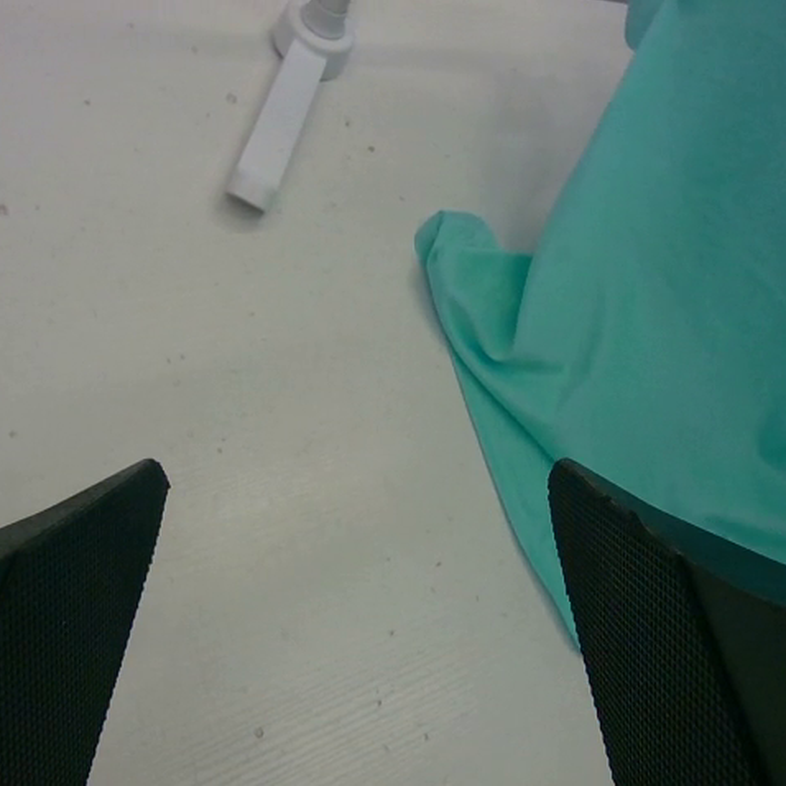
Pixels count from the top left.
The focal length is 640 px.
- What's the forward offset of the white stand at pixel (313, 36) from the fingertips along the tool axis? Use mm. Reply in plain English.
- About 437 mm along the axis.
- pointing line of jaws within 29 mm of the white stand
- no
